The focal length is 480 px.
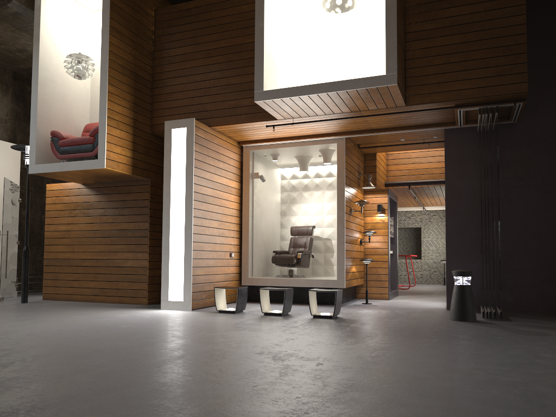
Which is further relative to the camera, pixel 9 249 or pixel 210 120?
pixel 9 249

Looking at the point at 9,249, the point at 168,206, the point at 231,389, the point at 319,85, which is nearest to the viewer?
the point at 231,389

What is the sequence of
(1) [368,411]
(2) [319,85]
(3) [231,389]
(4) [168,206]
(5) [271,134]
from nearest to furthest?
(1) [368,411] < (3) [231,389] < (2) [319,85] < (4) [168,206] < (5) [271,134]

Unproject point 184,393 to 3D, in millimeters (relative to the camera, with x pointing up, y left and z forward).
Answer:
(-973, 565, 2898)

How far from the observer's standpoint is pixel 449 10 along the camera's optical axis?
686 cm

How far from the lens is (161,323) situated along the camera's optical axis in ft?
19.8

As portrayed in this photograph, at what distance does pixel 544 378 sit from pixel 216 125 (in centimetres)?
629

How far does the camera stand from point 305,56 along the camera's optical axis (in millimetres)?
8462

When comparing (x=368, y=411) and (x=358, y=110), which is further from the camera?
(x=358, y=110)

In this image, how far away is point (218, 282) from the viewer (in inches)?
333

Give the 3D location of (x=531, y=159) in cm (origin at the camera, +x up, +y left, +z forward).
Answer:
(115, -402, 763)

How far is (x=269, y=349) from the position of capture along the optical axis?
436 centimetres

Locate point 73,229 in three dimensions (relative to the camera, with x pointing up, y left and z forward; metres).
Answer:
(0.06, 3.90, 9.16)

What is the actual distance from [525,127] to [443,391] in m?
6.15

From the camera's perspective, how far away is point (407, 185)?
10935mm

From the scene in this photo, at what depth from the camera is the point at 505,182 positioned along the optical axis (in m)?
7.75

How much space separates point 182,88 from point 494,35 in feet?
16.4

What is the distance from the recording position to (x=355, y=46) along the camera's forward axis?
8.14 metres

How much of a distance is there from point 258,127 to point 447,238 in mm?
3692

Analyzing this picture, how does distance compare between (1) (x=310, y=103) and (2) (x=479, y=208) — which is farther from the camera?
(2) (x=479, y=208)

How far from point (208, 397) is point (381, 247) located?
25.0 feet

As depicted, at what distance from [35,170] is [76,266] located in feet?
6.62

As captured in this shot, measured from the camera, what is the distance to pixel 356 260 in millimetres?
9391
